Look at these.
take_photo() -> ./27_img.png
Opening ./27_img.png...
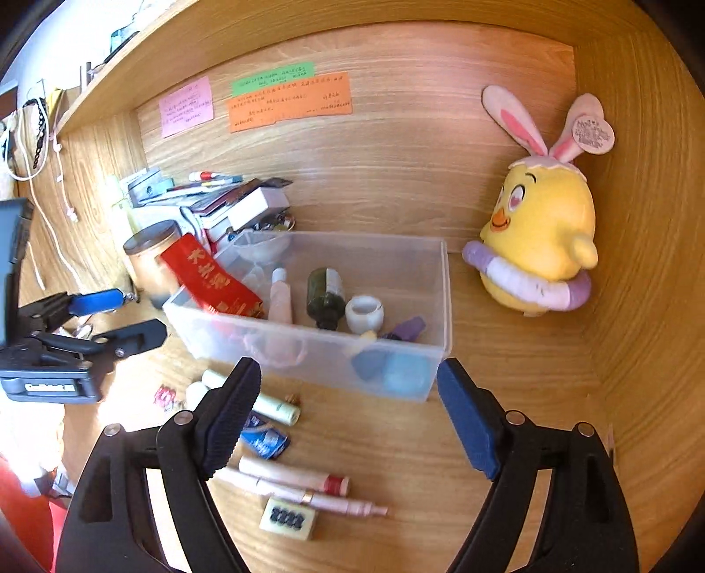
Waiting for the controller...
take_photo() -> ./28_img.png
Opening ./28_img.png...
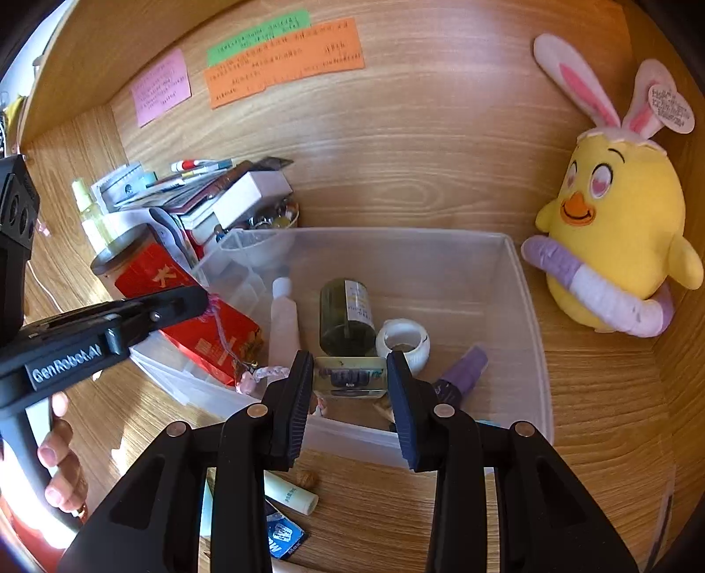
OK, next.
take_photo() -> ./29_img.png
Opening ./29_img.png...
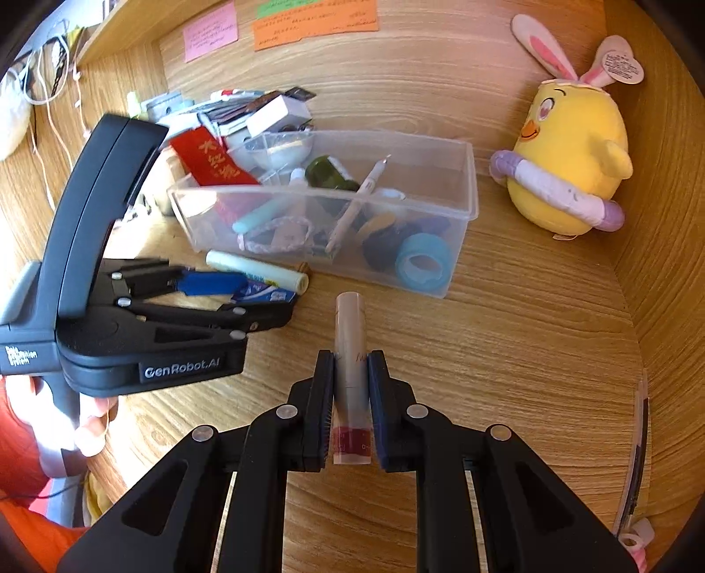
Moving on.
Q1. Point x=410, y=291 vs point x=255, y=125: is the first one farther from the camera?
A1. no

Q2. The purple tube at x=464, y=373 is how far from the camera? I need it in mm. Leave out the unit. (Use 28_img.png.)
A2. 160

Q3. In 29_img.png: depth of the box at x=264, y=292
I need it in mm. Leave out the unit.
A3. 195

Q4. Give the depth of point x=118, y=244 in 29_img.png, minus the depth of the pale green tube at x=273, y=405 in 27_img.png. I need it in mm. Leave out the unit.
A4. 105

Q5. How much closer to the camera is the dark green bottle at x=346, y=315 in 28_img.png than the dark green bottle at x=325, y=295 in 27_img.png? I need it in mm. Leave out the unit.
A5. 84

